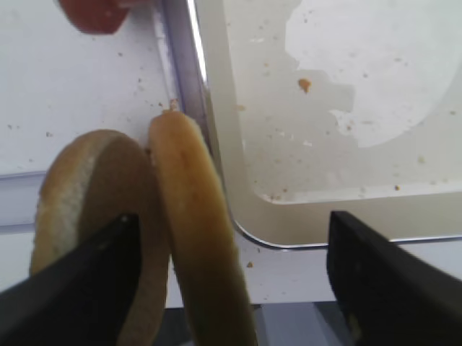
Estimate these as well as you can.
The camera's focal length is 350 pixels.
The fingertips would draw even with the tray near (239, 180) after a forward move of 0.06 metres.
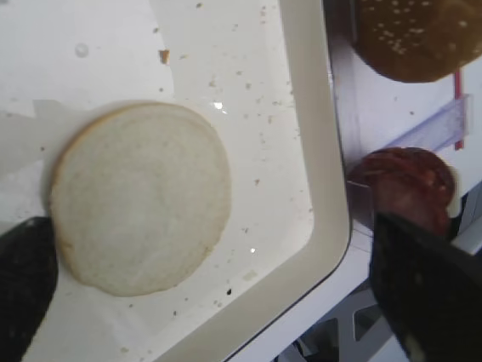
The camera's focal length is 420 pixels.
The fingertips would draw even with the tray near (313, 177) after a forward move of 0.15 metres.
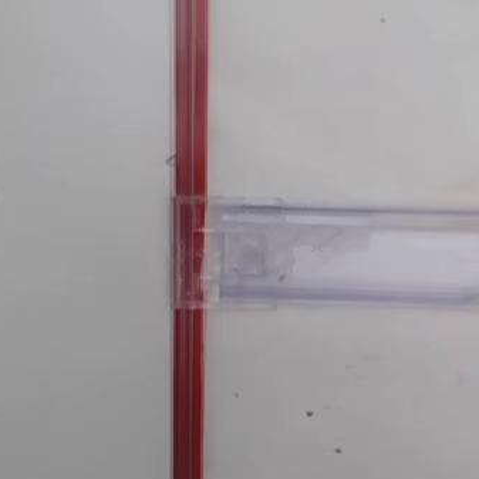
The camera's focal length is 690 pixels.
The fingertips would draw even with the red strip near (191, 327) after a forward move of 0.13 metres.
